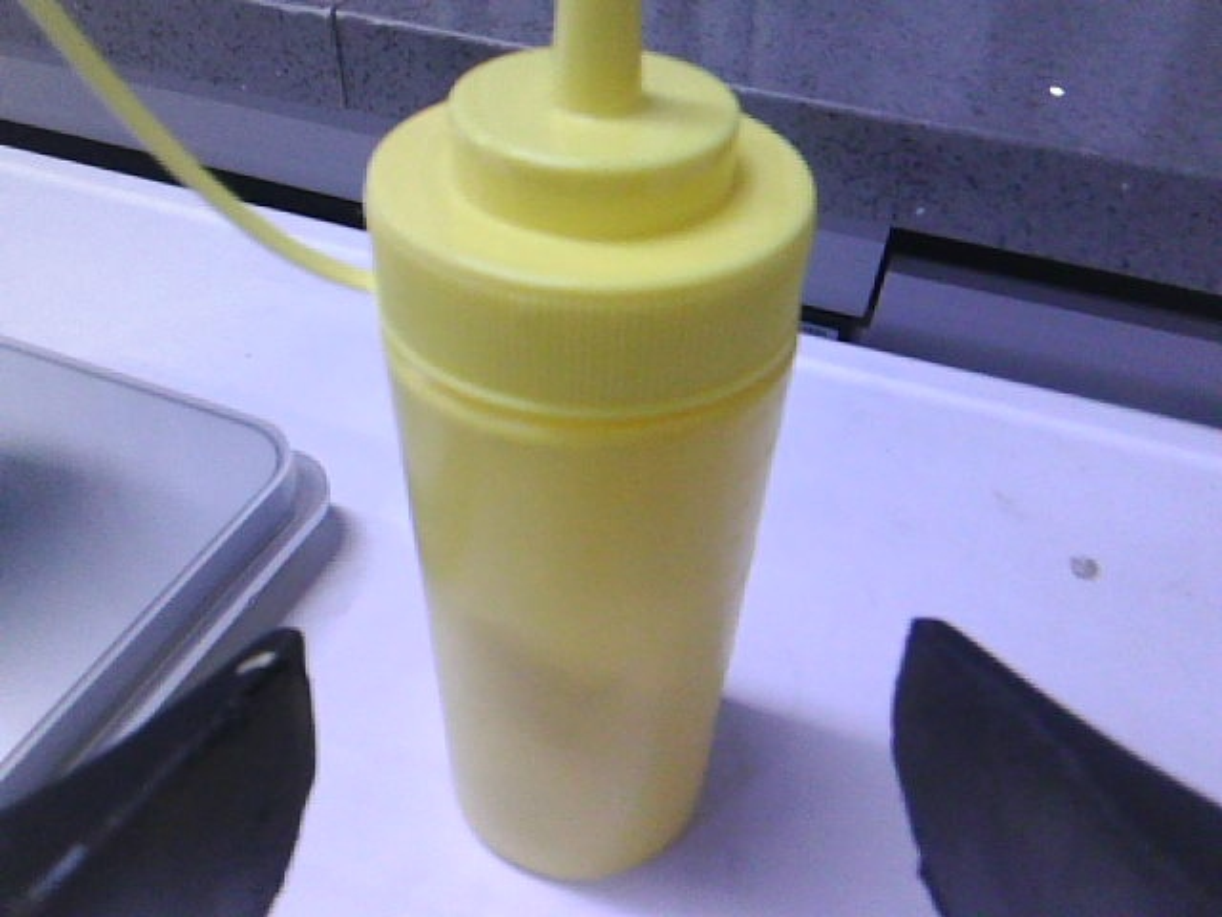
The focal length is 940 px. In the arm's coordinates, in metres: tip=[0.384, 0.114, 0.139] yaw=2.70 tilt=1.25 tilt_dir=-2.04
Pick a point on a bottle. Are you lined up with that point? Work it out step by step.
Bottle: at (592, 234)
Spot straight below the gripper: below the image
Offset right in the image ≈ -0.006 m
Offset up in the image ≈ 0.033 m
Image right, in the arm's axes = (cos(yaw), sin(yaw)) = (cos(2.70), sin(2.70)) = (-0.904, 0.427)
Image up, in the arm's axes = (-sin(yaw), cos(yaw)) = (-0.427, -0.904)
Move = offset right · image right + offset up · image up = -0.006 · (-0.904, 0.427) + 0.033 · (-0.427, -0.904) = (-0.009, -0.032) m
New position = tip + move = (0.384, 0.114) + (-0.009, -0.032) = (0.375, 0.082) m
Distance to move = √((-0.009)² + (-0.032)²) = 0.033 m
Lined up (within 0.02 m)? 0.033 ≥ 0.02, so no
